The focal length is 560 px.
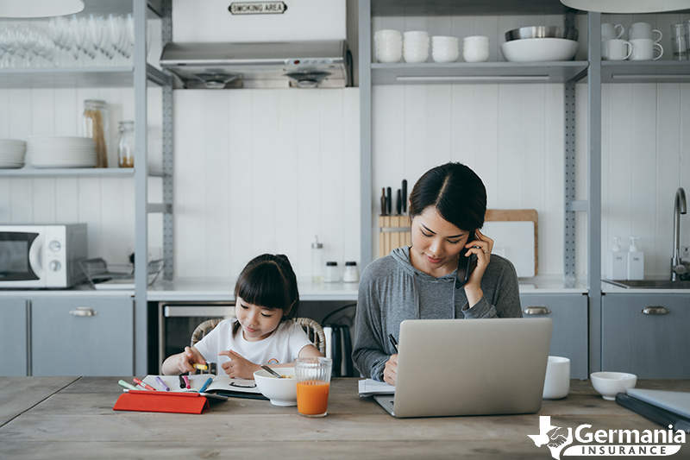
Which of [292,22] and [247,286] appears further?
[292,22]

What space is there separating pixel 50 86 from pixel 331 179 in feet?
5.31

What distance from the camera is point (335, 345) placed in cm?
269

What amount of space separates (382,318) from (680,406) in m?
0.79

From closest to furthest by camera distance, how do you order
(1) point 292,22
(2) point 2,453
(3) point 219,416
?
(2) point 2,453 < (3) point 219,416 < (1) point 292,22

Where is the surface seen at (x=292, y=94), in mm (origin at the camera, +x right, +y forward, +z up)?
(-285, 3059, 739)

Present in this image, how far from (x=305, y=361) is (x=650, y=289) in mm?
1957

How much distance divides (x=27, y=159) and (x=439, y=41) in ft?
7.05

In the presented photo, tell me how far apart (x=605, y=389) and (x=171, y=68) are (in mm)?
2352

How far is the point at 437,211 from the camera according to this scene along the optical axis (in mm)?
1578

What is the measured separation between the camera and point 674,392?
51.3 inches

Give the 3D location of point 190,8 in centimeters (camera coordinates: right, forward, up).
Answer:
(-78, 284, 112)

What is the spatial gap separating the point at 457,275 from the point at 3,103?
9.13 ft

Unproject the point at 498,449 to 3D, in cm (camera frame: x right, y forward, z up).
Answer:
(29, 104, -41)

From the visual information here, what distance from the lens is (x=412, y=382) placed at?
45.5 inches

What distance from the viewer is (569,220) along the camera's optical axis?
300 cm

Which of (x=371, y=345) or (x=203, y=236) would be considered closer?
(x=371, y=345)

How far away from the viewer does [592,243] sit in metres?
2.58

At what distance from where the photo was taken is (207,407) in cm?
127

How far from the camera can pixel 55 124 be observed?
10.2 feet

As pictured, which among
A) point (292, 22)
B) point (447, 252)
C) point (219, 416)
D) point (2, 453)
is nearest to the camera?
point (2, 453)

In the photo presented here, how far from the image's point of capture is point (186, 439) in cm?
109

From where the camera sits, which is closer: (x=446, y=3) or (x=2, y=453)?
(x=2, y=453)
